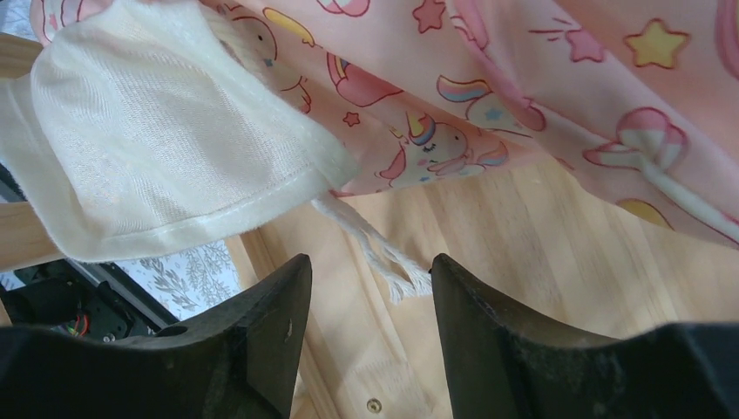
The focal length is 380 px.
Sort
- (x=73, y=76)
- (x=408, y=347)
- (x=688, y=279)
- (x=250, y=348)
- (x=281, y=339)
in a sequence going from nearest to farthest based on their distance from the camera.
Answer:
(x=250, y=348)
(x=281, y=339)
(x=73, y=76)
(x=688, y=279)
(x=408, y=347)

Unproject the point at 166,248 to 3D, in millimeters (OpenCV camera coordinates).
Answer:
(-76, 13, 138)

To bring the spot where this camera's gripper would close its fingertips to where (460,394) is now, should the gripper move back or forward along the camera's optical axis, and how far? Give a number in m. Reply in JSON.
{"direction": "back", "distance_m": 0.048}

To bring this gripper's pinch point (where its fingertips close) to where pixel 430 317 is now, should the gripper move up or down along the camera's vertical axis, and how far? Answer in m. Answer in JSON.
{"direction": "down", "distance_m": 0.058}

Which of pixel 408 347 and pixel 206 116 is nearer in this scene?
pixel 206 116

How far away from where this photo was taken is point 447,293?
11.7cm

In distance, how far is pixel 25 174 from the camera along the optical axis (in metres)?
0.13

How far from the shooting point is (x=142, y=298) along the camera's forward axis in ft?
1.60

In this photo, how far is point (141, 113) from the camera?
0.12 meters

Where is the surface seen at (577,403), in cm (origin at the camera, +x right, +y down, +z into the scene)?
(2.7, 2.5, 4.9)

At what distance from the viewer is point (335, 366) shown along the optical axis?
0.31 metres

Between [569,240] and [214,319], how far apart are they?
0.23 metres

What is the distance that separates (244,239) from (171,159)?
6.78 inches

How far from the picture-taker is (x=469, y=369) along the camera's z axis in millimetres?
92

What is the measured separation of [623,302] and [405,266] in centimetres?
14.3

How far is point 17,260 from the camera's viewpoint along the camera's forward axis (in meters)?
0.15

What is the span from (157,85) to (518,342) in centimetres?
12.4

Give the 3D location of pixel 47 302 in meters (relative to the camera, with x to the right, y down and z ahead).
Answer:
(-0.406, 0.110, 0.465)

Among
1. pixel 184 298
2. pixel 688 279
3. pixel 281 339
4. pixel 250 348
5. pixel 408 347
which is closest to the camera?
pixel 250 348

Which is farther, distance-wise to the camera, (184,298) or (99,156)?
(184,298)

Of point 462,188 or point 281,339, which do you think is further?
point 462,188

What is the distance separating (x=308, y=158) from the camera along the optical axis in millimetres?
120

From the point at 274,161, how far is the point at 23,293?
52.3 cm

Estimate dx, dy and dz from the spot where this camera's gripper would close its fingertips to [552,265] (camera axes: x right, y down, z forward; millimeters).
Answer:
(121, 16, 102)

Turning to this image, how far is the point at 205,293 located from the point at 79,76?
379 mm

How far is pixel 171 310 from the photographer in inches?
18.69

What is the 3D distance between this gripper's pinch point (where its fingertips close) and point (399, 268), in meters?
0.12
